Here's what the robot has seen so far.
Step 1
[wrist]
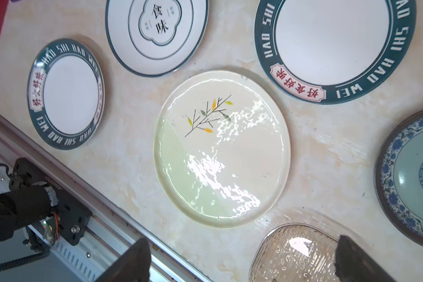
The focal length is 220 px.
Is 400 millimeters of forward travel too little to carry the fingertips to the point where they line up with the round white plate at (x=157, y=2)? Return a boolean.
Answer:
false
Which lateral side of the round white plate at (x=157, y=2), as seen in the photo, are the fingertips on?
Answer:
right
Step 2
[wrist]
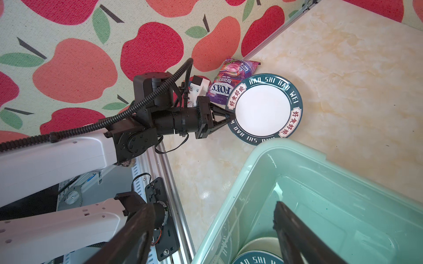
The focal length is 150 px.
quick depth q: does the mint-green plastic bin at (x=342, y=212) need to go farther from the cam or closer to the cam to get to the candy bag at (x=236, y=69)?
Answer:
farther
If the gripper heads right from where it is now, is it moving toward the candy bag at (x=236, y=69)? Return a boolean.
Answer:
true
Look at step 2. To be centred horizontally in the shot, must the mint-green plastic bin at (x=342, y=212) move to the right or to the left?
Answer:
left
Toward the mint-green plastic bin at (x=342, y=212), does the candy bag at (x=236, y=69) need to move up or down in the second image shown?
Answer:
down
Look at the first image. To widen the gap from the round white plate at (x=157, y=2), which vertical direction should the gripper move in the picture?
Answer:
down
